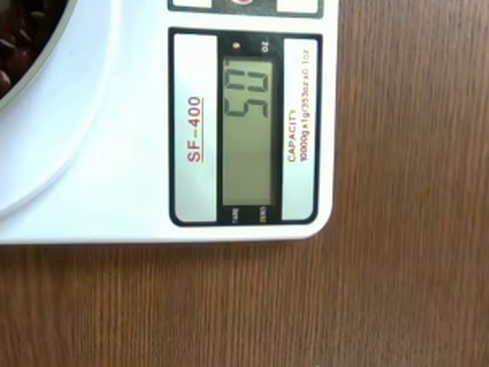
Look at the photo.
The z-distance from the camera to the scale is 0.184 meters.
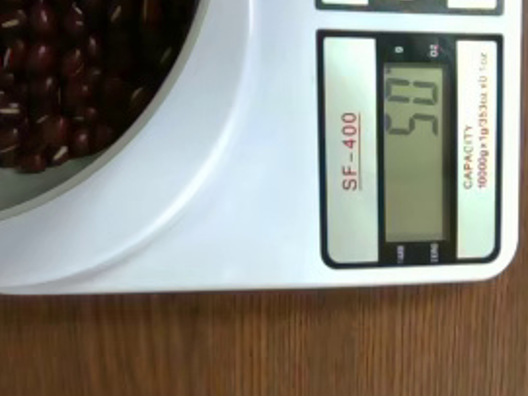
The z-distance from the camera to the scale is 0.185 meters.
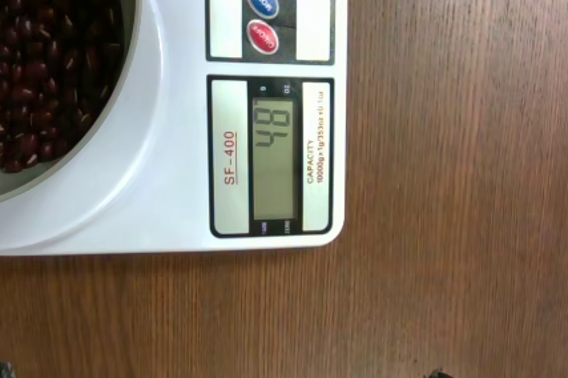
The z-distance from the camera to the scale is 0.185 meters.
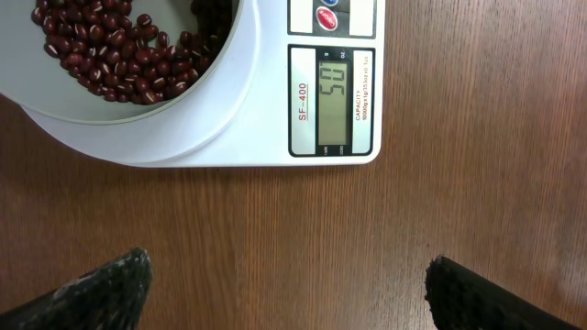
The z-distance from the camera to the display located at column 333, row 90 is 0.188 meters.
